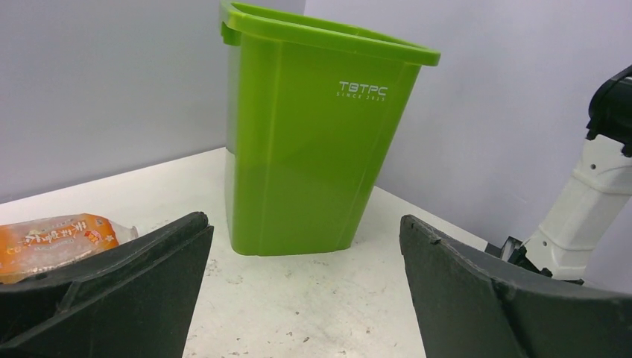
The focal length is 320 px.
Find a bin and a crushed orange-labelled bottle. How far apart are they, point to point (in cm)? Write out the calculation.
Bin: pixel (323, 74), depth ≈ 41.5 cm
Crushed orange-labelled bottle: pixel (49, 242), depth ≈ 42.4 cm
Offset in the image plane ≈ 42.5 cm
Depth offset = 42.4 - 41.5 = 0.9 cm
Straight-line distance = √(offset in the image plane² + depth offset²) = √(42.5² + 0.9²) = 42.5 cm
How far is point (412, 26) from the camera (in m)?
0.77
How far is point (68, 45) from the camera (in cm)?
54.0
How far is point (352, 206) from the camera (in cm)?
56.8
